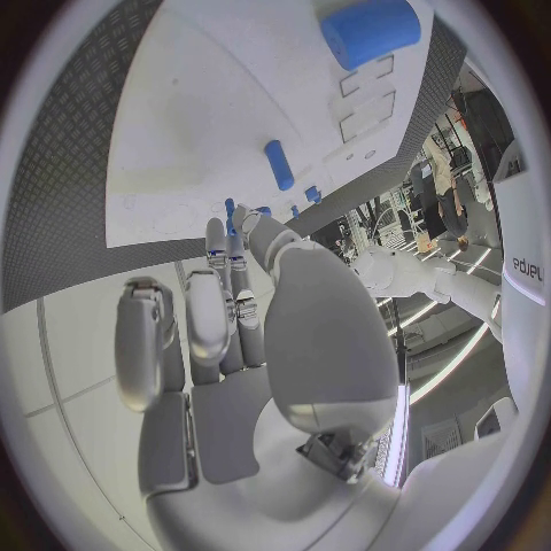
What's the camera's distance to pixel 332,130?
A. 8cm B. 14cm
B.

distance from camera to pixel 277,107?
A. 7cm B. 16cm C. 4cm D. 10cm
D.

In terms of distance to the camera, which is greater: pixel 203,201 or pixel 288,122?
A. pixel 288,122 B. pixel 203,201
B.

What is the distance between the camera and pixel 261,200?
A. 50cm B. 24cm
B.

